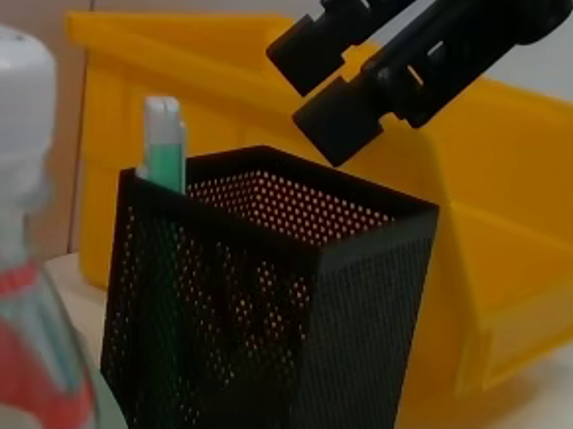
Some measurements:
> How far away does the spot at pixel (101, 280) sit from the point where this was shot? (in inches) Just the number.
21.8
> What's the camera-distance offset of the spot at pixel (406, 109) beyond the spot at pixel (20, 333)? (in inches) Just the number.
9.3
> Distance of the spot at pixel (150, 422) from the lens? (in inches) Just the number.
14.5
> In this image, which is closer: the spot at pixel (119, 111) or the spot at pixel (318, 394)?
spot at pixel (318, 394)
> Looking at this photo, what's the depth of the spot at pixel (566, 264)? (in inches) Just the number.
21.0
